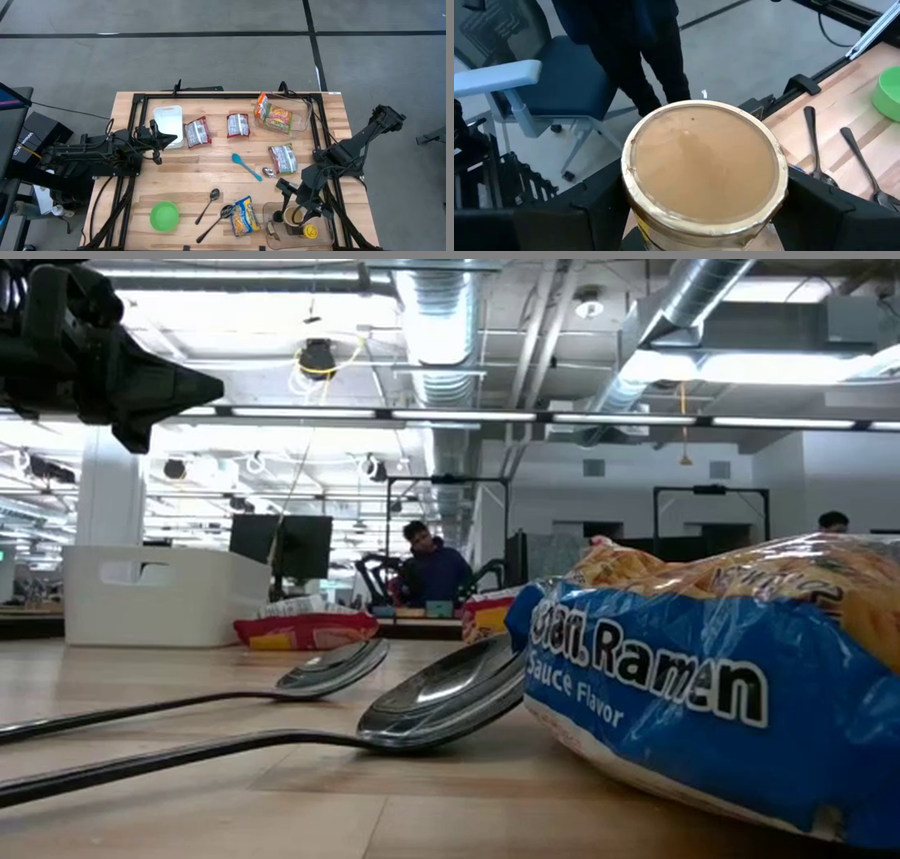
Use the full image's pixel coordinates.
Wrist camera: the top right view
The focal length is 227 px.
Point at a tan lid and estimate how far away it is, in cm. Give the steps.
Pixel: (702, 164)
Edges: (622, 163), (786, 163)
Size in the image = 786 − 622 = 164 px
Real size ≈ 5.8 cm
Depth = focal length × real size ÷ size in the image = 227 × 5.8 ÷ 164 = 8.0 cm
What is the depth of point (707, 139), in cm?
8.8
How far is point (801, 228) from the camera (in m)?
0.073
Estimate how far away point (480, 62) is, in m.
0.827
